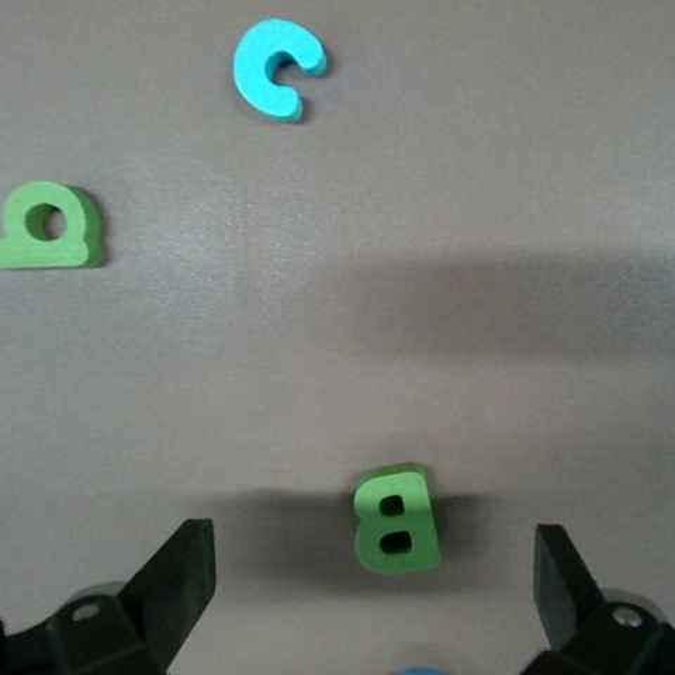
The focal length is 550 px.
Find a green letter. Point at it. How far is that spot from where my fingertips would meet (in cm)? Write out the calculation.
Where the fingertips would meet: pixel (375, 549), depth ≈ 16.4 cm
Green letter: pixel (44, 229), depth ≈ 16.0 cm
Ahead = object depth − fingertip depth = 16.0 − 16.4 = -0.4 cm
Right of the fingertips ≈ -9.8 cm
Down from the fingertips ≈ -9.6 cm
Total distance = √(ahead² + right² + down²) = √((-0.4)² + (-9.8)² + (-9.6)²) = 13.7 cm
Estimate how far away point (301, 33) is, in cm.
14.6
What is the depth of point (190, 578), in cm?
13.5
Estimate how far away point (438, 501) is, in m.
0.17
